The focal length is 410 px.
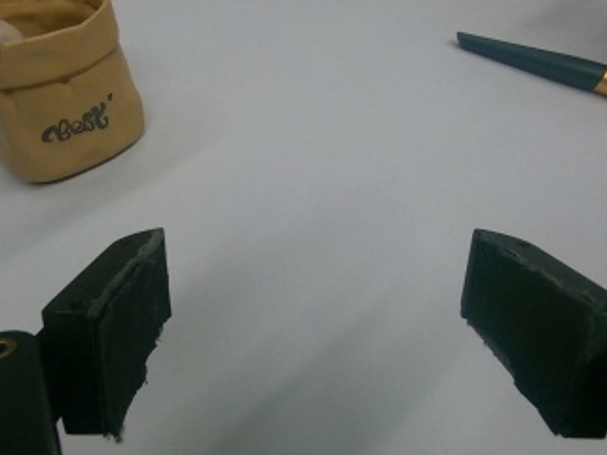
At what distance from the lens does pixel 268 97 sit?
267 millimetres

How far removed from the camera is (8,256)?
7.51 inches

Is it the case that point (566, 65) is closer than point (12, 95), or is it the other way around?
point (12, 95)

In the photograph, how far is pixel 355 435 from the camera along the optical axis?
15.9cm

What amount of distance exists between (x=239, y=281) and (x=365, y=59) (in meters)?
0.193

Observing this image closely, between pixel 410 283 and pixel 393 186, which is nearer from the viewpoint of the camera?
pixel 410 283

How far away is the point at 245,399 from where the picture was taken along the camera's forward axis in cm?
16.4

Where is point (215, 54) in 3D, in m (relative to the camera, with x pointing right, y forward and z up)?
(-0.063, 0.290, 0.124)

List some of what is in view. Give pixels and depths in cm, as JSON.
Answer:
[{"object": "brush", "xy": [575, 71], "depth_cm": 28.4}]

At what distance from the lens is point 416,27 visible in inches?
12.66

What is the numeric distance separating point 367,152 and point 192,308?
13.4cm

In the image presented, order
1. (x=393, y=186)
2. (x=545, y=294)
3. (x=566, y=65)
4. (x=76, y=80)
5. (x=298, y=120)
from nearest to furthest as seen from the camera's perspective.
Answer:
(x=545, y=294) < (x=76, y=80) < (x=393, y=186) < (x=298, y=120) < (x=566, y=65)

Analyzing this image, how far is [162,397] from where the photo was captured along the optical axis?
0.162m

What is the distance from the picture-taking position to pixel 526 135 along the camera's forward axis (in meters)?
0.261

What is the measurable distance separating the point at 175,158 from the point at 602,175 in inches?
9.70

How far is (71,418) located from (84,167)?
18.4 cm

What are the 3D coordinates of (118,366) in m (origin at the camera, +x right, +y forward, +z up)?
(-0.032, 0.069, -0.024)

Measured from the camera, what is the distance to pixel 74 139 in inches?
7.94
